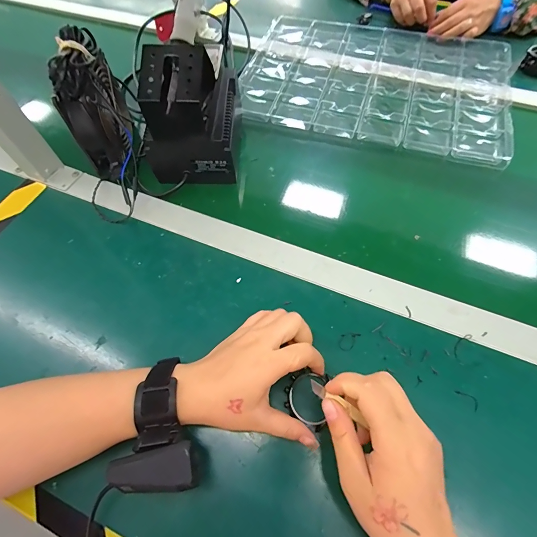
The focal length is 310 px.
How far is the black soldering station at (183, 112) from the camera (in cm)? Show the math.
Edges: (189, 44), (189, 182)
True span ≈ 18.6 cm
Span in pixels = 182 − 44 = 138 px
Distance = focal length × true span ÷ span in pixels = 310 × 18.6 ÷ 138 = 41.8 cm
